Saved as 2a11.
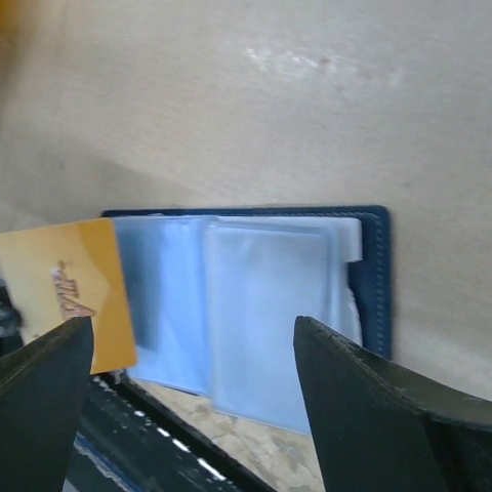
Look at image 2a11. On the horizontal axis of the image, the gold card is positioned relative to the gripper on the left.
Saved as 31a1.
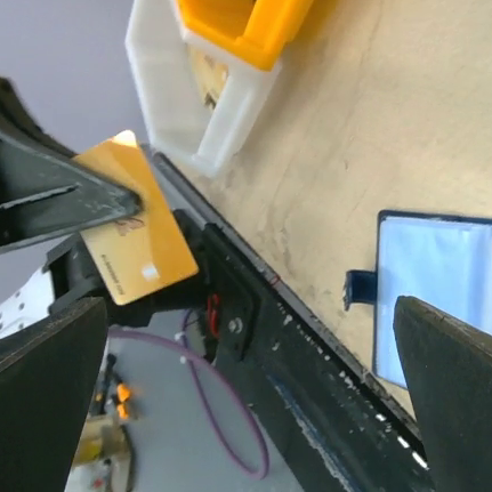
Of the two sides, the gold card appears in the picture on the left.
